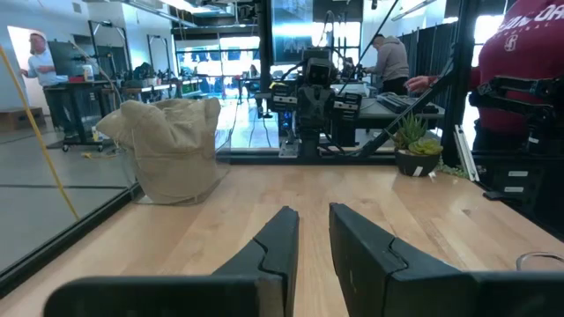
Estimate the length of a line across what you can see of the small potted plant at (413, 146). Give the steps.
Actual size ≈ 12.8 cm
Edge pixels: (400, 126), (429, 171)
Apparent size = √((429 - 400)² + (171 - 126)²) = 54 px
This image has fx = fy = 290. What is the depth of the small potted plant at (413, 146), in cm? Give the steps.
Distance = focal length · actual size / apparent size = 290 · 12.8 / 54 = 68.7 cm
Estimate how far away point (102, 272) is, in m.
0.368
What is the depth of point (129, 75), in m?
4.468
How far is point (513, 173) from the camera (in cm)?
73.7
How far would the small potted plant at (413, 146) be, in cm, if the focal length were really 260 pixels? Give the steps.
Distance = focal length · actual size / apparent size = 260 · 12.8 / 54 = 61.6 cm
